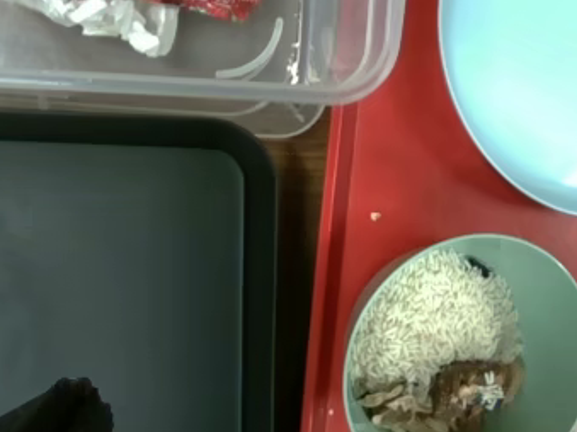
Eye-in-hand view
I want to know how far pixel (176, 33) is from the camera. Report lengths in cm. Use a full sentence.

Pixel (176, 33) appears at a camera distance of 23.9 centimeters.

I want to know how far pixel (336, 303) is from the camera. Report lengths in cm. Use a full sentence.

Pixel (336, 303) appears at a camera distance of 26.3 centimeters.

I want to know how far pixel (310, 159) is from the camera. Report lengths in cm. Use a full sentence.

Pixel (310, 159) appears at a camera distance of 25.7 centimeters.

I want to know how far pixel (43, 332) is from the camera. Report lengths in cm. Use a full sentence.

Pixel (43, 332) appears at a camera distance of 24.6 centimeters.

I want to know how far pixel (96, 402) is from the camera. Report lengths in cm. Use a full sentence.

Pixel (96, 402) appears at a camera distance of 9.9 centimeters.

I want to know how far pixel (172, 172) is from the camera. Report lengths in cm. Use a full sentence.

Pixel (172, 172) appears at a camera distance of 24.7 centimeters.

